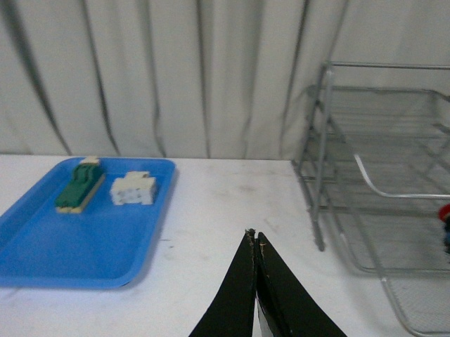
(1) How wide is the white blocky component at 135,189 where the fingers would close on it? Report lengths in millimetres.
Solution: About 84 mm across.
